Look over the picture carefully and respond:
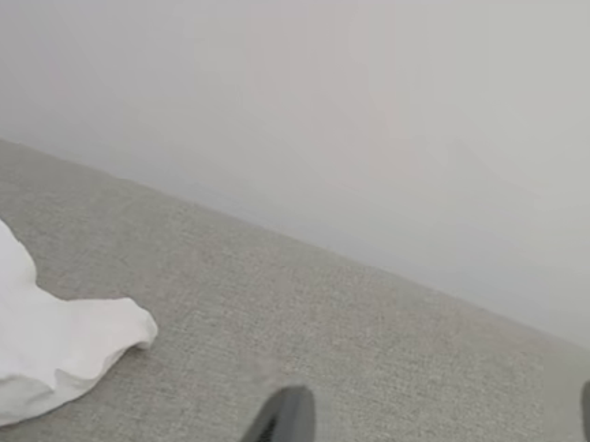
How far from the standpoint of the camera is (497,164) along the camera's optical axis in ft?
1.781

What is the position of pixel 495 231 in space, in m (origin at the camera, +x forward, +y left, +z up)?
(0.568, -0.171, -0.007)

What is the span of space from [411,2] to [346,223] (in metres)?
0.187

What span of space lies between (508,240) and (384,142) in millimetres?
137

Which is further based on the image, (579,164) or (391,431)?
(579,164)

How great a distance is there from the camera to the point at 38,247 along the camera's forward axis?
0.377m

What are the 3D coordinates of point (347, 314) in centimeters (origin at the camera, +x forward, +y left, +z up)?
(38.6, -2.9, -5.4)

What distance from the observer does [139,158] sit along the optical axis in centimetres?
60.1

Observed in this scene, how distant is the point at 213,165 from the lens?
59.2 cm

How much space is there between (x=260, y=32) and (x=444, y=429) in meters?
0.342

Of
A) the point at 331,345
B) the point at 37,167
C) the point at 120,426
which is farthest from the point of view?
the point at 37,167

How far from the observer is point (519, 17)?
49.2 cm

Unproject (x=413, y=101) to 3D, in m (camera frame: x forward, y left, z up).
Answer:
(0.536, -0.092, 0.094)

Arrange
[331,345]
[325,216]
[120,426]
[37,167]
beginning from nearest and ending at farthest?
[120,426]
[331,345]
[37,167]
[325,216]

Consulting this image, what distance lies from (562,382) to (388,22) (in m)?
0.293

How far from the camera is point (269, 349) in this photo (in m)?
0.340

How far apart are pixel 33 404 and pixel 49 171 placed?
222 mm

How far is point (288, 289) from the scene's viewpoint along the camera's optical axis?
0.396 meters

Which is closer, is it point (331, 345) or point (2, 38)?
point (331, 345)

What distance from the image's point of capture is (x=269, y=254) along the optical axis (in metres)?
0.430

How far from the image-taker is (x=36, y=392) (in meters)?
0.263

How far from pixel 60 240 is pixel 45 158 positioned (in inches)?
4.15

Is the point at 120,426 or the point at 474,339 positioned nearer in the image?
the point at 120,426
